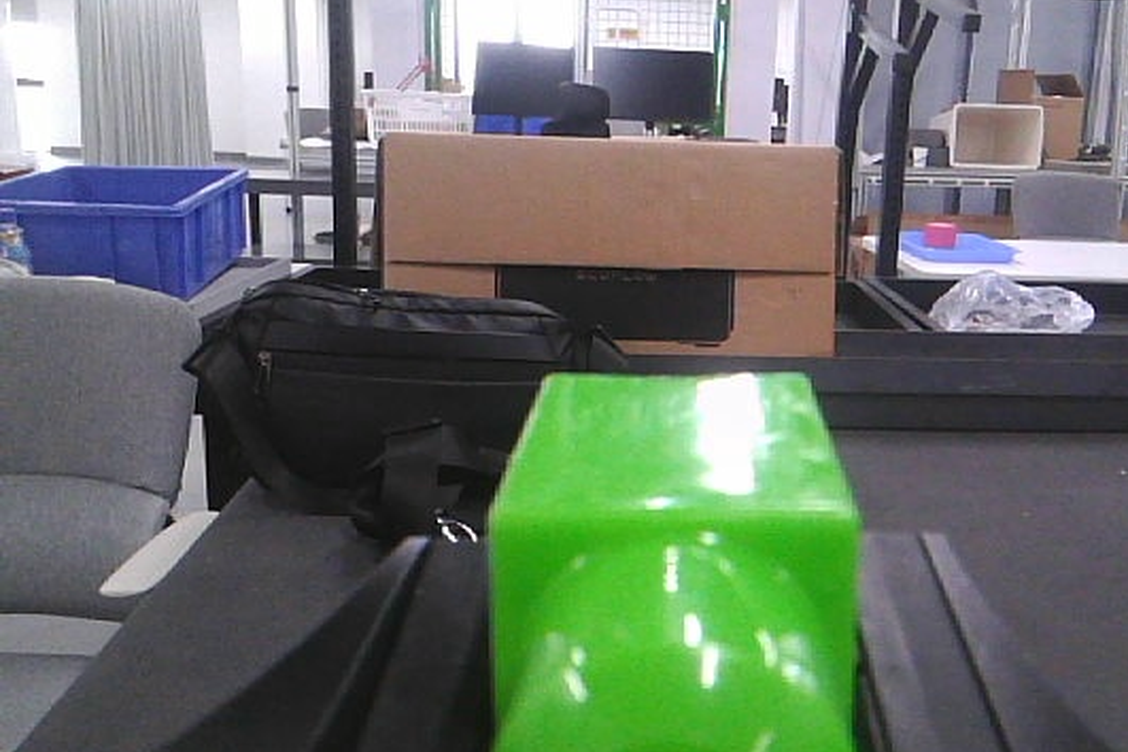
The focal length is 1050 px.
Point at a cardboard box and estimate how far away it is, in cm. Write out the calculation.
Position in the image: (606, 236)
Edges: (384, 239), (834, 249)
Size in pixels = √((834 − 384)² + (249 − 239)²) = 450 px
Physical size ≈ 44.5 cm
Depth = focal length × physical size / size in pixels = 1050 × 44.5 / 450 = 103.8 cm
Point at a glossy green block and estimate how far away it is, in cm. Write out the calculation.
Position in the image: (676, 459)
Edges: (493, 618), (855, 618)
Size in pixels = 855 − 493 = 362 px
Physical size ≈ 2.9 cm
Depth = focal length × physical size / size in pixels = 1050 × 2.9 / 362 = 8.4 cm
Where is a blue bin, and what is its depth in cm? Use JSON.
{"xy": [128, 221], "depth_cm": 151.6}
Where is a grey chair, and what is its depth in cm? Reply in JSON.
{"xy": [86, 417], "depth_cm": 123.4}
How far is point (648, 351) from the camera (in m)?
1.061
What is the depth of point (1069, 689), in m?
0.623
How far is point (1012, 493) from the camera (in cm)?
92.4
